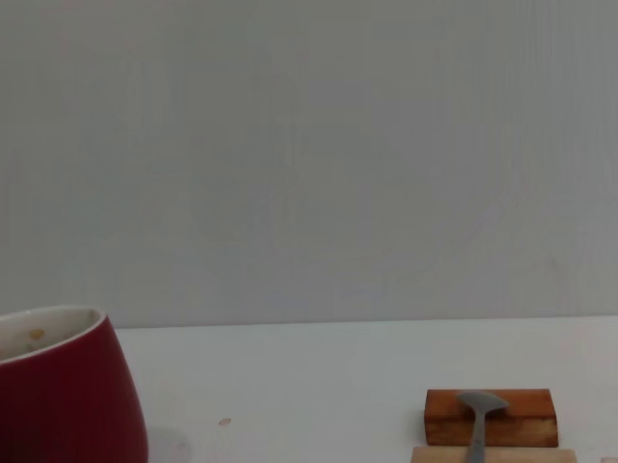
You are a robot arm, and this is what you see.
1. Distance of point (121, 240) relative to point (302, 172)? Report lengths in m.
around 0.17 m
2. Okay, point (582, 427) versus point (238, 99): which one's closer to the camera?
point (582, 427)
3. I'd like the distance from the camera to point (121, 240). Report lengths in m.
around 0.51 m
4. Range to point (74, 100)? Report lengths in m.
around 0.47 m
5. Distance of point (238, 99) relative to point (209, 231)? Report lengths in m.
around 0.11 m
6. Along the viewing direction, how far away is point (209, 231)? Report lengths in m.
around 0.48 m
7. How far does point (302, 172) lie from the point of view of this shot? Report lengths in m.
around 0.45 m
